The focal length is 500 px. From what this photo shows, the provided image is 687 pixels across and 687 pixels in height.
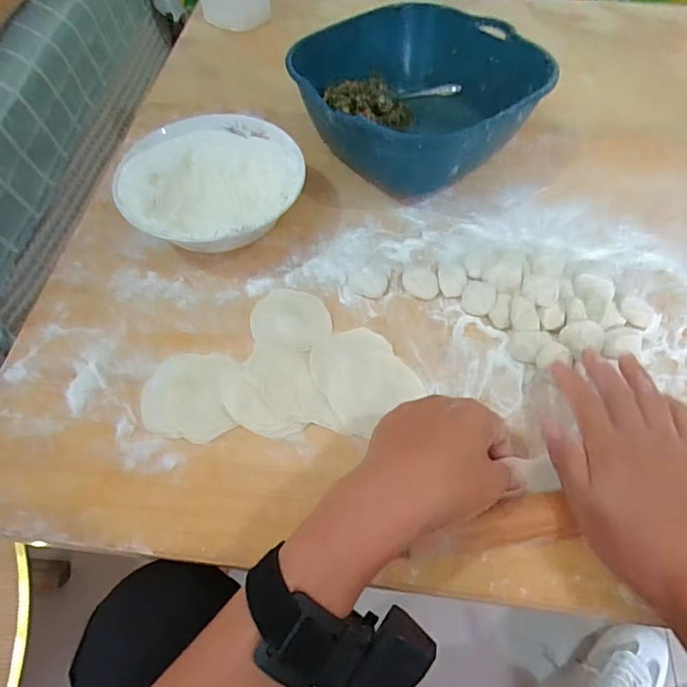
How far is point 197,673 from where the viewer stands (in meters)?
0.240

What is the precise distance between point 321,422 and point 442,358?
10.9 centimetres

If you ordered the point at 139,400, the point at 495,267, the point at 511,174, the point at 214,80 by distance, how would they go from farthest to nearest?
the point at 214,80
the point at 511,174
the point at 495,267
the point at 139,400

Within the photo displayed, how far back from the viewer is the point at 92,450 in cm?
35.1

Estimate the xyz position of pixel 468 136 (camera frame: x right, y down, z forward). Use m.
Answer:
(0.101, -0.166, 0.403)

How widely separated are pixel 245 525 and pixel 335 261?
0.752 ft

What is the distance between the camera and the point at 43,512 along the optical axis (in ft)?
1.066

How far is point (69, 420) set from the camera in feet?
1.206

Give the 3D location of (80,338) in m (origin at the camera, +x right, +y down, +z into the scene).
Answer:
(-0.211, -0.004, 0.401)

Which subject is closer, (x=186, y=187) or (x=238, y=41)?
(x=186, y=187)

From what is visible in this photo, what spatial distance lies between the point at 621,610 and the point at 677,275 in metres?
0.281

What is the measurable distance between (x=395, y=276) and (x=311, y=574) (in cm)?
26.3

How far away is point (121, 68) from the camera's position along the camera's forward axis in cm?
101.6

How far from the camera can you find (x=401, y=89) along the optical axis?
538mm

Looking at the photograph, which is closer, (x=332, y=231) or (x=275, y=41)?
(x=332, y=231)

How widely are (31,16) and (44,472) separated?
2.681ft

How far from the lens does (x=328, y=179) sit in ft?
1.639

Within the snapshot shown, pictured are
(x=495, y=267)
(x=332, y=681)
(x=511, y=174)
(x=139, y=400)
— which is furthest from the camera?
(x=511, y=174)

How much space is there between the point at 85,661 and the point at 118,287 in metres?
0.275

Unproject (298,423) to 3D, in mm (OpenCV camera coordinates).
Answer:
(-33, 58, 361)

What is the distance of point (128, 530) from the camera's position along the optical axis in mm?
326

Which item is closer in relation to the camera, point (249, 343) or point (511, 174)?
point (249, 343)

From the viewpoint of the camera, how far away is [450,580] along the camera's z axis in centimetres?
31.0
